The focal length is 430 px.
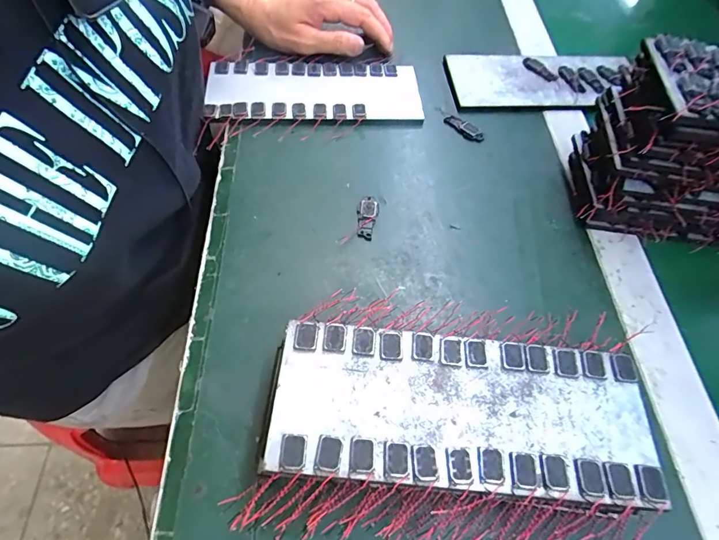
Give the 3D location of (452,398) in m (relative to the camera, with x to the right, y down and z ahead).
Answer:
(0.050, 0.070, 0.235)

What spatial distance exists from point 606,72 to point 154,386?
544 millimetres

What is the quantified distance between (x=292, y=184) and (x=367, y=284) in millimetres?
116

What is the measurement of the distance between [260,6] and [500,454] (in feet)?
1.408

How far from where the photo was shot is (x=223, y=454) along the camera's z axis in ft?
0.825

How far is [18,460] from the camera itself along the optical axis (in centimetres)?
87.4

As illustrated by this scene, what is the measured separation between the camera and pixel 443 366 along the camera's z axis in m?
0.243

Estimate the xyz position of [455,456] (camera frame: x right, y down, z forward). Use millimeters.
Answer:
(48, 93, 218)

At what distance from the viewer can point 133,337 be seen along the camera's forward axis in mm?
390

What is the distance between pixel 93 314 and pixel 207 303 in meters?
0.068

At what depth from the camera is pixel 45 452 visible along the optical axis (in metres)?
0.882

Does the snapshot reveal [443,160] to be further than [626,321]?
Yes

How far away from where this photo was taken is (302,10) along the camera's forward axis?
0.411 meters

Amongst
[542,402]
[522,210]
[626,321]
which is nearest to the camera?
[542,402]

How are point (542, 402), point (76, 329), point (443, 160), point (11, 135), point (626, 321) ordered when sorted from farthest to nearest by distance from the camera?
point (443, 160) > point (626, 321) > point (76, 329) > point (542, 402) > point (11, 135)

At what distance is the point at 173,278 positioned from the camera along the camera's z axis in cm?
37.5

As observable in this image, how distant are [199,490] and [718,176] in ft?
1.254

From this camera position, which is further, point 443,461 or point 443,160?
point 443,160

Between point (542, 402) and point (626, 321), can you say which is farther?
point (626, 321)

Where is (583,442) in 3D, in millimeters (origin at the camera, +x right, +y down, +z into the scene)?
(117, 90, 227)

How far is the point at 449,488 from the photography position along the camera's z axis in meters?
0.211

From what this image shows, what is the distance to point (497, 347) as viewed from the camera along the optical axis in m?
0.252
